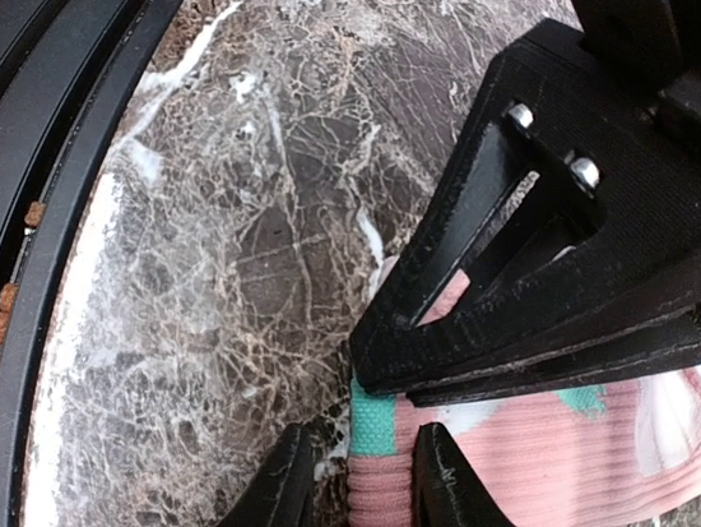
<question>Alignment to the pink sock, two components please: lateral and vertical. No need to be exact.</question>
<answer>85 mm to the right; 33 mm down</answer>
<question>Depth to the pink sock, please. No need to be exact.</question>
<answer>116 mm</answer>
